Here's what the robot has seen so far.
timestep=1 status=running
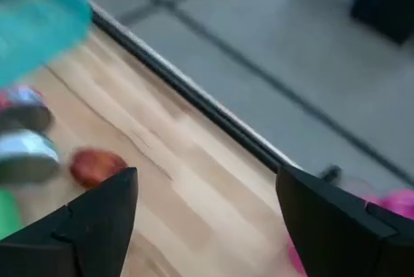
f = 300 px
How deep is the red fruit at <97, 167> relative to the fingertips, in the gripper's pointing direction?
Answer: 240 millimetres
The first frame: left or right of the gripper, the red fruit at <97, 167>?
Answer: Left
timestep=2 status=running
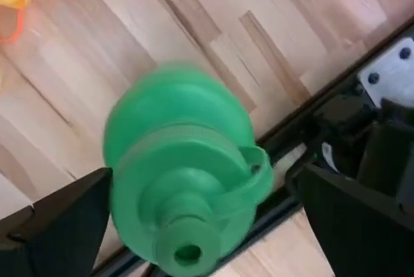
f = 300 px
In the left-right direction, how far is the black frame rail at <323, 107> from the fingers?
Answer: 96 millimetres right
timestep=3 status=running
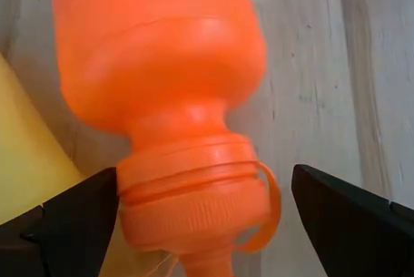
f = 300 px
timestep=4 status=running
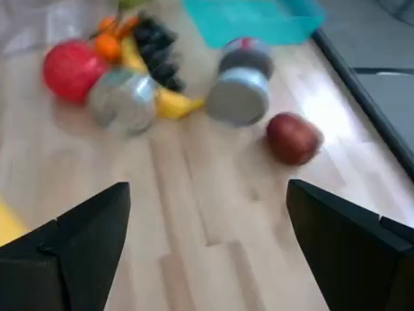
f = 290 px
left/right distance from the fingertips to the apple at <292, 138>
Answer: 125 millimetres right
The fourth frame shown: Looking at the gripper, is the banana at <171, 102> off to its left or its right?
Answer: Left
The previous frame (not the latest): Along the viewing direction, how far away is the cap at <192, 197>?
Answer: 83 millimetres
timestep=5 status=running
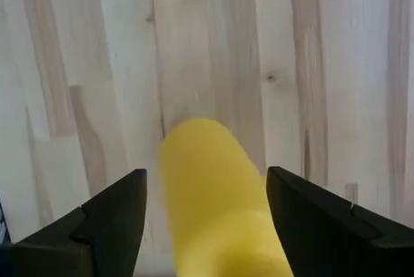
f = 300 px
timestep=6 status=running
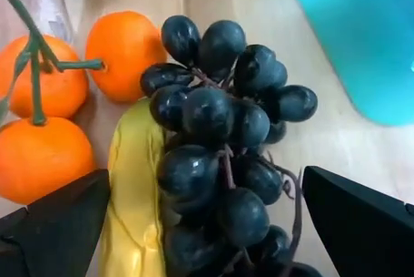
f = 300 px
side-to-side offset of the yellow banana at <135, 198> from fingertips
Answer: 28 millimetres left
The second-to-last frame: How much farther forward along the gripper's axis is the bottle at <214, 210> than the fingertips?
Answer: 37 millimetres
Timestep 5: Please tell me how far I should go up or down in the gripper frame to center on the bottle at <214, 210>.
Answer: 37 millimetres down
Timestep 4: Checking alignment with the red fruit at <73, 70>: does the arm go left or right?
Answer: Left
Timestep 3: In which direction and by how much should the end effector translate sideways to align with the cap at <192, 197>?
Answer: 9 millimetres left
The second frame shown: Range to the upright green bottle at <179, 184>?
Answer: 97 millimetres
